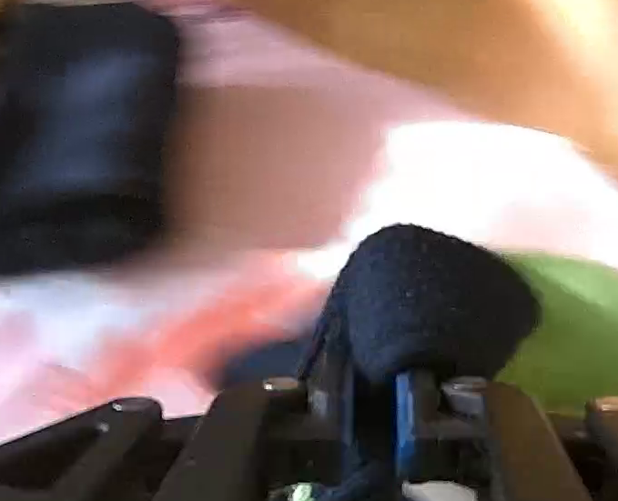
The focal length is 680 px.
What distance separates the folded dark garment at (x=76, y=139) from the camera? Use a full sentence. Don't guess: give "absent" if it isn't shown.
In this image, the depth of the folded dark garment at (x=76, y=139) is roughly 382 millimetres.

